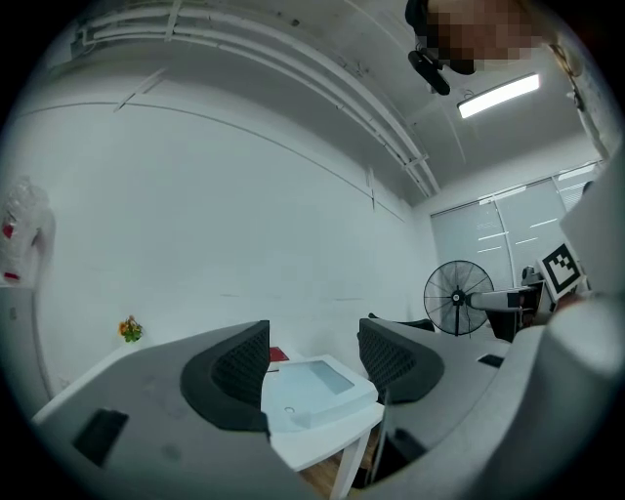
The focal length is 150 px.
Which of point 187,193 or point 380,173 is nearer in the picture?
point 187,193

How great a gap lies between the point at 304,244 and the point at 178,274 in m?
0.703

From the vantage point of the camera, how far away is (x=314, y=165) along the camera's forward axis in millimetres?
1146

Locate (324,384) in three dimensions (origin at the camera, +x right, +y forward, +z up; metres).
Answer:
(0.039, 0.446, -0.525)

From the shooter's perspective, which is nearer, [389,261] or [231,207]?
[231,207]

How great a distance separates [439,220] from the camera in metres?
1.989

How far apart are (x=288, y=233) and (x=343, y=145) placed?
1.370 meters

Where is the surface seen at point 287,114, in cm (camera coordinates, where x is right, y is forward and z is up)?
(-25.7, 110.7, 127.2)

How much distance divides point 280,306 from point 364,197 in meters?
1.331

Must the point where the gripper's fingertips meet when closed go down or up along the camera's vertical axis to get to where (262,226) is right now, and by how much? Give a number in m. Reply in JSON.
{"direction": "up", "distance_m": 0.178}

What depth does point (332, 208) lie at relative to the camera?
115.9 centimetres

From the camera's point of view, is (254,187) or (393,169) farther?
(393,169)

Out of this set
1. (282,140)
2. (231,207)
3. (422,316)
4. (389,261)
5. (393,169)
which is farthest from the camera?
(393,169)

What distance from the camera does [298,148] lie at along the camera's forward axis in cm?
107.3

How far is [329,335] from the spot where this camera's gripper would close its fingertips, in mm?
961

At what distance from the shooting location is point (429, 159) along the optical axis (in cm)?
210.8

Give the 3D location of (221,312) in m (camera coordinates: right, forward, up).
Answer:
(-0.438, 0.591, -0.305)

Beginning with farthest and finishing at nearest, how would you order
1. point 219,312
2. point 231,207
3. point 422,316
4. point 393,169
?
point 393,169, point 422,316, point 231,207, point 219,312

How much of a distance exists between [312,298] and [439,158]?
3165mm

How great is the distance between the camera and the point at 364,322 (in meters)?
0.087

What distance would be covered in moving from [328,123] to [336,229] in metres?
1.405

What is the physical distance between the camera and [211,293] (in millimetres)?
587

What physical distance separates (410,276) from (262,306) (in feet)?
6.403

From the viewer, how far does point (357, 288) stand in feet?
3.747

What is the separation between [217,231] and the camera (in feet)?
2.148

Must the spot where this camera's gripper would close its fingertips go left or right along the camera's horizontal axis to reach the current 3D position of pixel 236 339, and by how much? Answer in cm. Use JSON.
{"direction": "left", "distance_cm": 4.6}

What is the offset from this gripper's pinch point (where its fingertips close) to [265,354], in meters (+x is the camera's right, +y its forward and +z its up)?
(-0.040, -0.029, -0.016)
